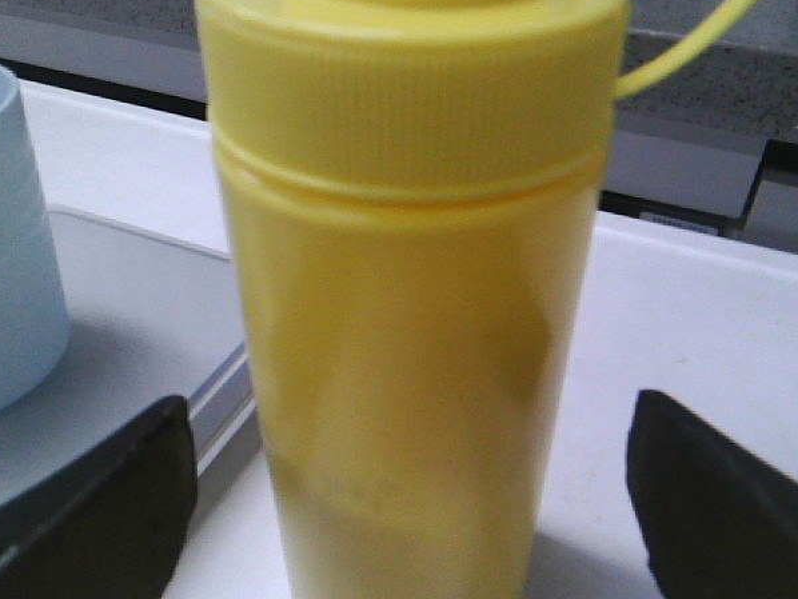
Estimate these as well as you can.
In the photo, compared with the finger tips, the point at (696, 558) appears lower.
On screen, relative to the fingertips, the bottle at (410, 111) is higher.
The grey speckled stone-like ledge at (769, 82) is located 9.9 inches from the end effector's fingertips.
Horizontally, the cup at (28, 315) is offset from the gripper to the left.
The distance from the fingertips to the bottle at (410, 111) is 2.6 inches.
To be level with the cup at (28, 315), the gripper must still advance 2.6 inches.
